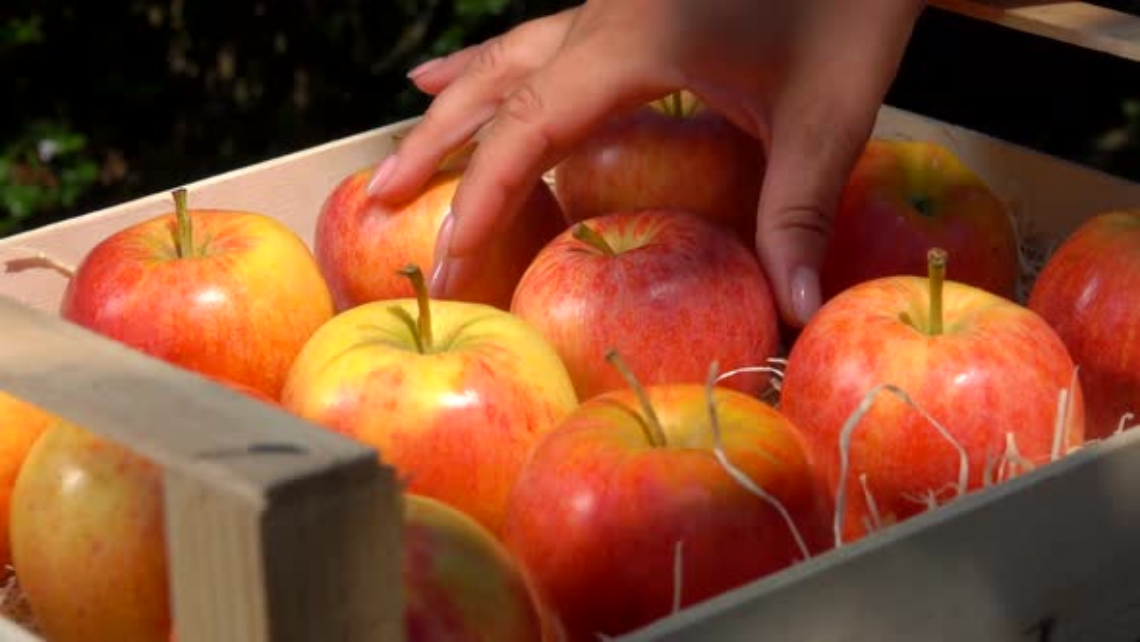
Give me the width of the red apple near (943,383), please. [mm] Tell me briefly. The true width of the red apple near (943,383) is 75 millimetres.
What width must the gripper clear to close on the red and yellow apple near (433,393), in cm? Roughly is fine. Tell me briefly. The red and yellow apple near (433,393) is roughly 7 centimetres across.
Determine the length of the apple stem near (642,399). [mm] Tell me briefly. At full length, the apple stem near (642,399) measures close to 27 millimetres.
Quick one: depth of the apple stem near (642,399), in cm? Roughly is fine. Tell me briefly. Along the camera's viewing axis, the apple stem near (642,399) is 71 centimetres out.
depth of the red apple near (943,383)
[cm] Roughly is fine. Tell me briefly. From the viewpoint of this photo, the red apple near (943,383) is 74 centimetres away.
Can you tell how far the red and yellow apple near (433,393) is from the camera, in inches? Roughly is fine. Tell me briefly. In camera coordinates, the red and yellow apple near (433,393) has a depth of 29 inches.
